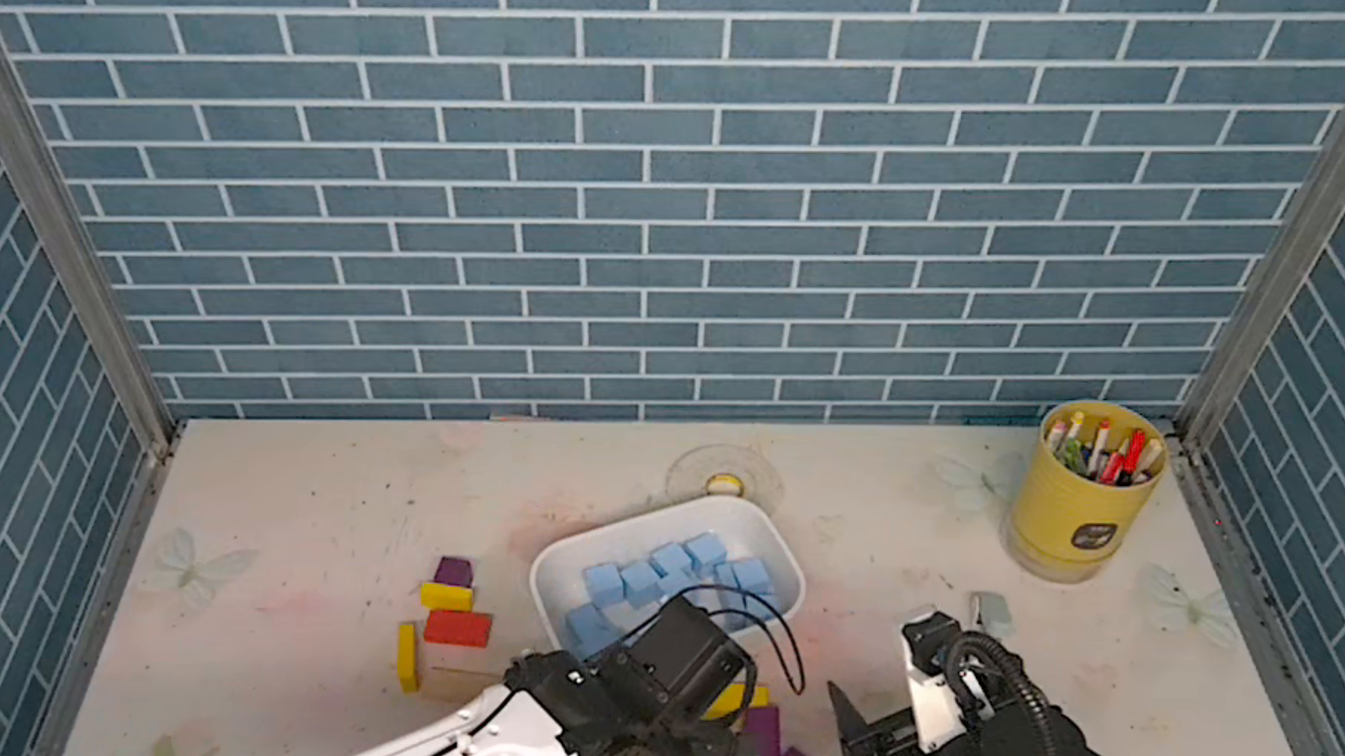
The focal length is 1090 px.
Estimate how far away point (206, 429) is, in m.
1.241
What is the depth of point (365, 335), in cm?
118.1
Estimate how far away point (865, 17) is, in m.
0.910
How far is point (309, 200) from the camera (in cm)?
104.9
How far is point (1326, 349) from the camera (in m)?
1.049
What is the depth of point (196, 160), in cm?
101.0
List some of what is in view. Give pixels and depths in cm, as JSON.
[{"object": "yellow pen cup", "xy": [1096, 464], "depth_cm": 106.8}]
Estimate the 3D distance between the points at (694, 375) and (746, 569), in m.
0.261
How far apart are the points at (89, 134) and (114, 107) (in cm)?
5.2
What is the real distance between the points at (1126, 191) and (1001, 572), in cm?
38.8
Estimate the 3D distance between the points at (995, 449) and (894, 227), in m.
0.299
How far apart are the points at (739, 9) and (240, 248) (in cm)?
53.6
